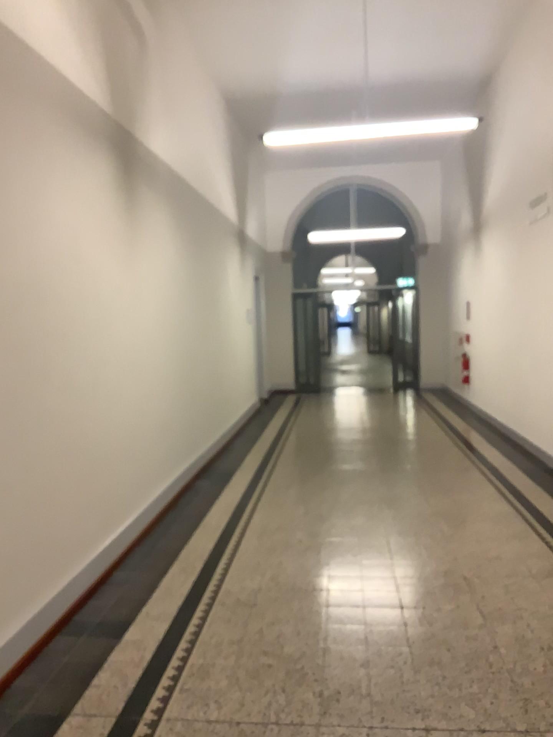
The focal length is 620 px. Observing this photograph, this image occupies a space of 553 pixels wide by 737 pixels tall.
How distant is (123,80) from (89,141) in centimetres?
93

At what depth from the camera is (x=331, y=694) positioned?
100 inches

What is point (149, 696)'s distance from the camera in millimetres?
2559

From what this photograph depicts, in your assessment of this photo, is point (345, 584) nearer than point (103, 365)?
Yes

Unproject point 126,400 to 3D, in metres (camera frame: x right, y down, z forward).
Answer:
(-1.05, 0.28, 4.38)

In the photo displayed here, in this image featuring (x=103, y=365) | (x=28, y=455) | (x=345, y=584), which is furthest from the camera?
(x=103, y=365)

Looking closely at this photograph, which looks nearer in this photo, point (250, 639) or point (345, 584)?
point (250, 639)

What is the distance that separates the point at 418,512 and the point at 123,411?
2.35 metres

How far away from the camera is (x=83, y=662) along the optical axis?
2.82 meters

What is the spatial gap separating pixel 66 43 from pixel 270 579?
11.0 ft

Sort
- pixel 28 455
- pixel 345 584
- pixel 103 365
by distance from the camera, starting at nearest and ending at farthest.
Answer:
1. pixel 28 455
2. pixel 345 584
3. pixel 103 365

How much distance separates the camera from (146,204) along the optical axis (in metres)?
4.88

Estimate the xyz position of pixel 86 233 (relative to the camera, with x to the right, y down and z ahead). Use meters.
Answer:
(-1.15, -0.77, 3.75)

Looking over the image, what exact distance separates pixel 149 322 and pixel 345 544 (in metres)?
2.27

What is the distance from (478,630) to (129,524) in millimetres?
2407

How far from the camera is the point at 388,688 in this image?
257cm

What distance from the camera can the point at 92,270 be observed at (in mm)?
3814

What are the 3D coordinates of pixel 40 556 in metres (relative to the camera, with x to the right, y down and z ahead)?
(-1.16, 0.96, 3.04)

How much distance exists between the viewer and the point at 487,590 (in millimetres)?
3441

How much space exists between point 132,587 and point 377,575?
1.44 m

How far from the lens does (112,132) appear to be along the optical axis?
425 centimetres

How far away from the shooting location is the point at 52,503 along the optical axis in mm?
3186
